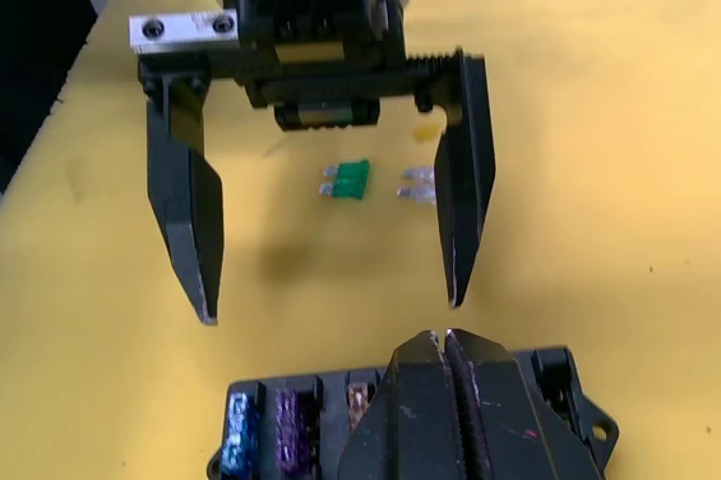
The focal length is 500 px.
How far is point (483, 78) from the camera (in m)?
0.15
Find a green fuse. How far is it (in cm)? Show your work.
Position in the image: (354, 179)
Opposite edges: (328, 179), (368, 179)
Size in pixels = 368 - 328 = 40 px
Real size ≈ 1.7 cm
Distance = focal length · real size / size in pixels = 500 · 1.7 / 40 = 21.2 cm
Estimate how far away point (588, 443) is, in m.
0.12
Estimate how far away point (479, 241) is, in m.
0.15
